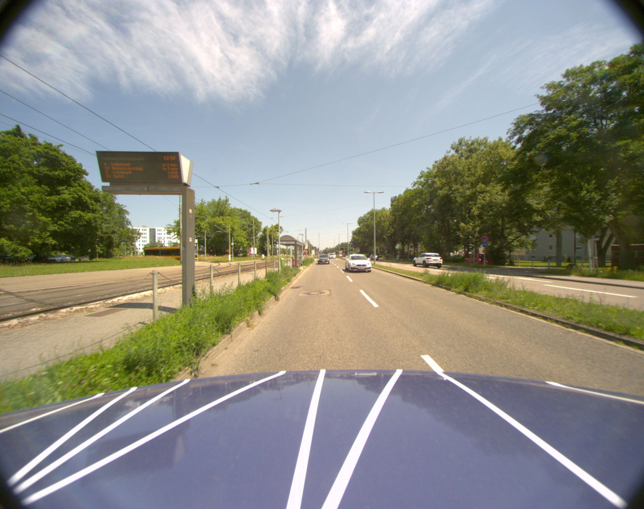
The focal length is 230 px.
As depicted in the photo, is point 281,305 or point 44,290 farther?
point 44,290

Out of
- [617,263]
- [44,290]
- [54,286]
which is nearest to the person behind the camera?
[44,290]

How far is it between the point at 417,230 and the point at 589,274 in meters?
31.0

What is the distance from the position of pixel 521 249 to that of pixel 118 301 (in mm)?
58387

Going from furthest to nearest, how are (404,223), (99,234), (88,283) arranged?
(404,223)
(99,234)
(88,283)

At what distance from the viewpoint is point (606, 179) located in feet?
46.2

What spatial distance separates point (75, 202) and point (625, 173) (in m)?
57.7

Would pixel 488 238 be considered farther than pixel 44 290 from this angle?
Yes

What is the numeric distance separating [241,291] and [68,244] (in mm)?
51510

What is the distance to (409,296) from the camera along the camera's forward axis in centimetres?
825

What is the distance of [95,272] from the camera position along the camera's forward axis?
650 inches

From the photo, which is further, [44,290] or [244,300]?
[44,290]

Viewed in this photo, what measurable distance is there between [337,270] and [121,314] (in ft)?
56.5

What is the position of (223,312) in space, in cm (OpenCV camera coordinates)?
(-191, 106, 433)

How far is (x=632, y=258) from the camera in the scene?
61.9ft

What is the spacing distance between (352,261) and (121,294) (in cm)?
1471

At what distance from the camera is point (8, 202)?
20.4m

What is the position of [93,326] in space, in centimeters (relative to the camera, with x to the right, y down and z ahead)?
(-445, 134, 438)

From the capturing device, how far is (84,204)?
32244mm

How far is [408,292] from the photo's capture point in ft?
30.1

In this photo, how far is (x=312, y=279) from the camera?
47.5 feet

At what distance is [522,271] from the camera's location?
19.2m

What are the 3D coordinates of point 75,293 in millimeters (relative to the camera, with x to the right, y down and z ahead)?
(-10000, 1453, 9114)
